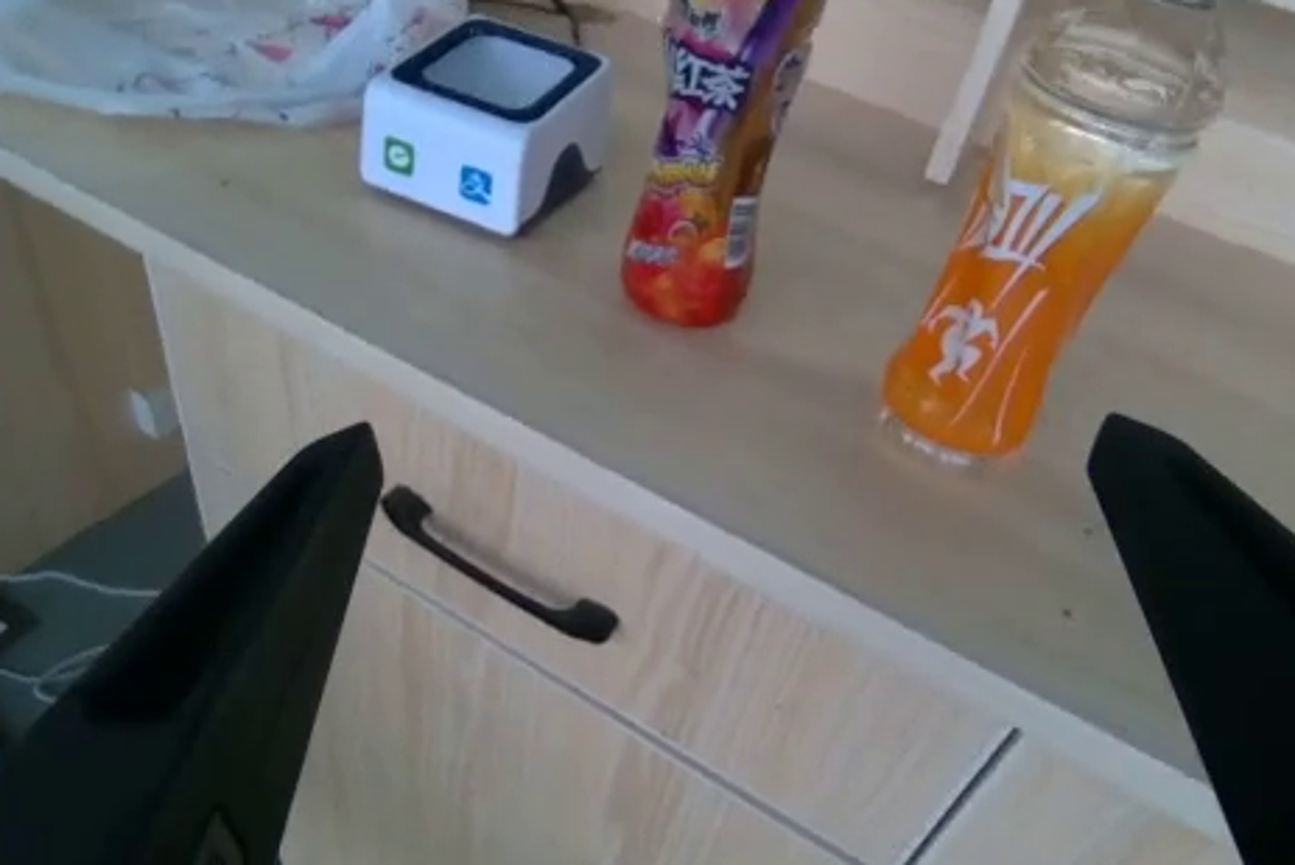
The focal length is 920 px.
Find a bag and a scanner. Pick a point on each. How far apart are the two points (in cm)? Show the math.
Bag: at (93, 40), depth ≈ 56.3 cm
Scanner: at (485, 124), depth ≈ 45.5 cm
Offset in the image plane ≈ 28.1 cm
Depth offset = 56.3 − 45.5 = 10.8 cm
Distance = √(offset in the image plane² + depth offset²) = √(28.1² + 10.8²) = 30.1 cm
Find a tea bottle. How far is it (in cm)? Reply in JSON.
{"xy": [703, 152], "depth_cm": 39.0}
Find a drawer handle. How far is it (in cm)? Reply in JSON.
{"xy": [496, 578], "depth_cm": 45.1}
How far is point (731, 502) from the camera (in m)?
0.368
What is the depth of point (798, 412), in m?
0.420
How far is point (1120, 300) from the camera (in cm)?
56.2
